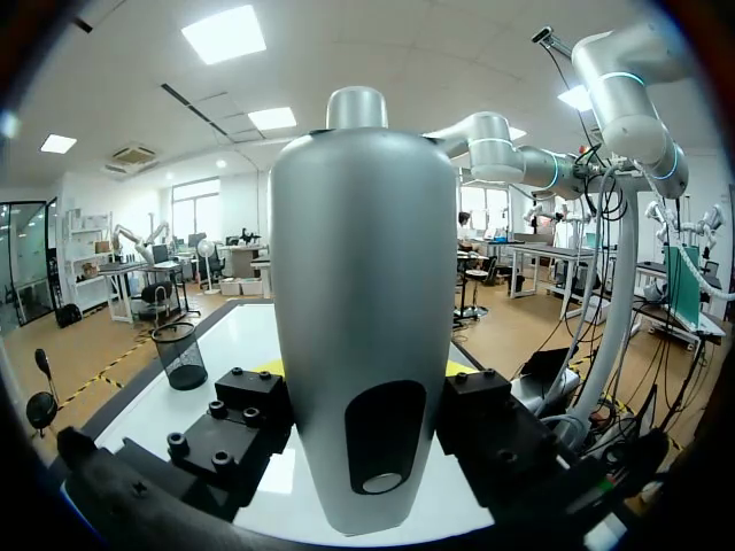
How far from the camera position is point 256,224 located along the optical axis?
4992 mm

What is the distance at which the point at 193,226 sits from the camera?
4.829m

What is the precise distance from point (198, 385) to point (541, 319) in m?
2.973

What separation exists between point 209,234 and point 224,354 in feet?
18.778

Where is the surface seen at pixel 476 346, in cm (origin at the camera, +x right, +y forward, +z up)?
(94.3, 186.8, -67.2)

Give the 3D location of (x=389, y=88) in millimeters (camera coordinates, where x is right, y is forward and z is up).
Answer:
(268, 2224, 2056)

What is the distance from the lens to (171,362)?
0.270 m

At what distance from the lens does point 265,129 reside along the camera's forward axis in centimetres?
301.3

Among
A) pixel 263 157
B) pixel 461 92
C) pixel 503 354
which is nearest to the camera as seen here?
pixel 503 354

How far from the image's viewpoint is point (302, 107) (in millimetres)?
2564

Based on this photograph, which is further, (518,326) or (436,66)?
(518,326)

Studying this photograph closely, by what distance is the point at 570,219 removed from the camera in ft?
8.211

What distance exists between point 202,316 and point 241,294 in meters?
1.035

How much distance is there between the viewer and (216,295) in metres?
3.575

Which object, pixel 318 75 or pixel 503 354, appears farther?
pixel 318 75

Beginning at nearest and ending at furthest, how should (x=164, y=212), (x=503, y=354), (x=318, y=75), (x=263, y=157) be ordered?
1. (x=503, y=354)
2. (x=318, y=75)
3. (x=263, y=157)
4. (x=164, y=212)

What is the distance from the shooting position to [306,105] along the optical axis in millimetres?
2518

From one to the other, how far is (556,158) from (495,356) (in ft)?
5.295

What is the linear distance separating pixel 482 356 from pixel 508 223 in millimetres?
3655

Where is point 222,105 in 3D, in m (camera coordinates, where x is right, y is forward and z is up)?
(-1.725, 2.030, 1.955)

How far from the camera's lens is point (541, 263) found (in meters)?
4.569

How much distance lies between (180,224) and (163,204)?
2.898 feet

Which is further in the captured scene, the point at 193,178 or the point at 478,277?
the point at 193,178
